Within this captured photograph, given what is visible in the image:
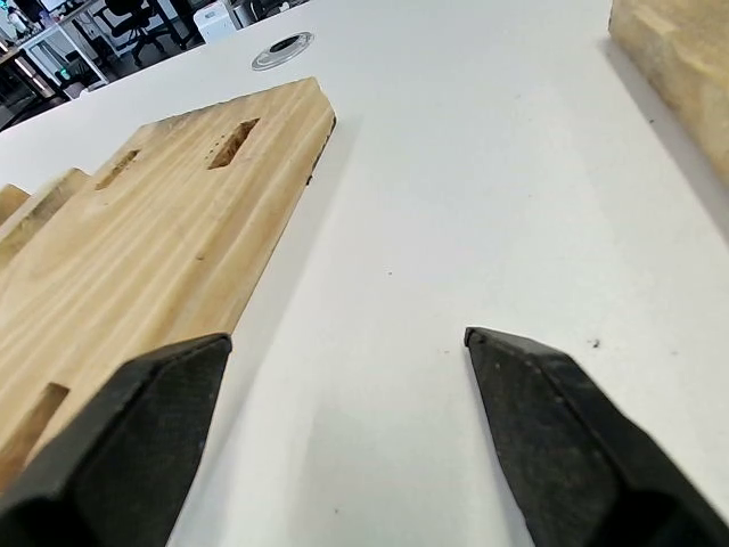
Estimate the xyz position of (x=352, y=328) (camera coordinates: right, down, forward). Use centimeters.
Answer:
(-0.2, 0.9, 12.8)

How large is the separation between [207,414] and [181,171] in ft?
0.495

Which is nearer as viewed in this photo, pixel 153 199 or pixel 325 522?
pixel 325 522

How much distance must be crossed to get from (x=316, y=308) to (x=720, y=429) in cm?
12.3

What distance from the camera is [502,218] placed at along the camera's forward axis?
0.442 feet

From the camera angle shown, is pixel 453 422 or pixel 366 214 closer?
pixel 453 422

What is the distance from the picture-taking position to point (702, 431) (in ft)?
0.268

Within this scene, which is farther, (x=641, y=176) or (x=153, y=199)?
(x=153, y=199)

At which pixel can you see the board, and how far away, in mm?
(148, 239), 158 mm

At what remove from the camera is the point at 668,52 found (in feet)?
0.438

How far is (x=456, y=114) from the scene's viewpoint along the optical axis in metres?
0.182

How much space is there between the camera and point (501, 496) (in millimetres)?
85

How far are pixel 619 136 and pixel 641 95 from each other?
0.029 meters

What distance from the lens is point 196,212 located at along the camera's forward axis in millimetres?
156

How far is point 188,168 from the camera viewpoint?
7.37 inches

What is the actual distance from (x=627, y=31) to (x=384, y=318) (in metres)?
0.182

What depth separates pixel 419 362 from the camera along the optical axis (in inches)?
4.39

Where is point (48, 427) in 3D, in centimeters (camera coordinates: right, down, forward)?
(-10.1, 4.1, 11.2)
